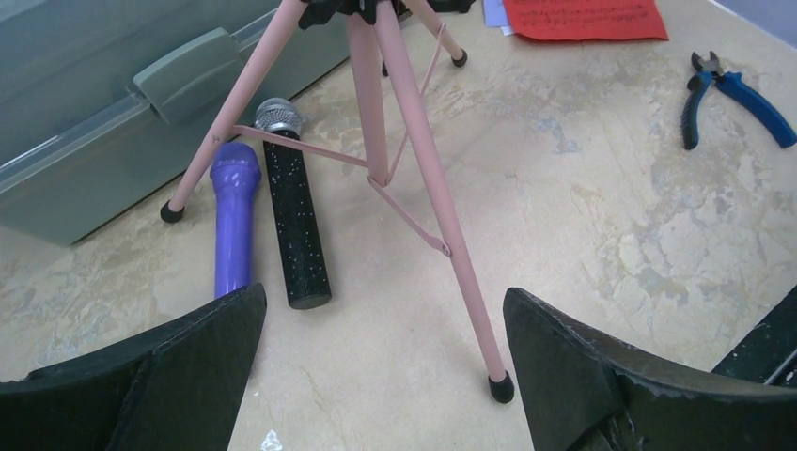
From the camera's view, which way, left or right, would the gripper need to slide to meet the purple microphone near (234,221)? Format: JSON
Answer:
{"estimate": "left"}
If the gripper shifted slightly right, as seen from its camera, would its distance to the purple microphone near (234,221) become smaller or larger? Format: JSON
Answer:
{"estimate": "larger"}
